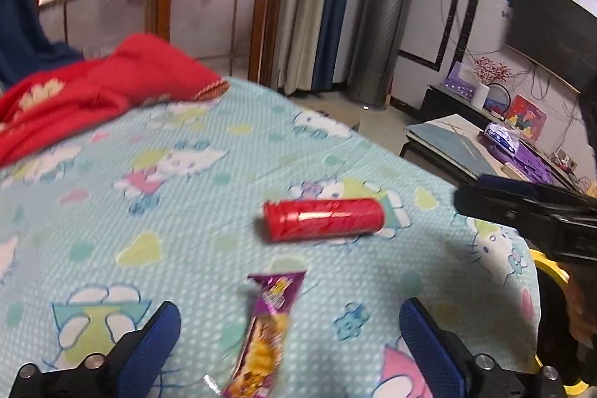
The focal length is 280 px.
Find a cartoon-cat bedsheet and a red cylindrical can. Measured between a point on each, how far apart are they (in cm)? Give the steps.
Cartoon-cat bedsheet: at (117, 196), depth ~ 21.8 cm
Red cylindrical can: at (325, 218), depth ~ 19.9 cm
Gap in the image plane ~ 18.5 cm
Depth gap = 21.8 - 19.9 = 1.9 cm
Total distance = sqrt(gap in the image plane**2 + depth gap**2) = sqrt(18.5**2 + 1.9**2) = 18.6 cm
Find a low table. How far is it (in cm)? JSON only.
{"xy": [456, 139], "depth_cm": 85.3}
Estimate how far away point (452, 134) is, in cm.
88.2
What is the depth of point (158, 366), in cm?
8.7
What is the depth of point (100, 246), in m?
0.18
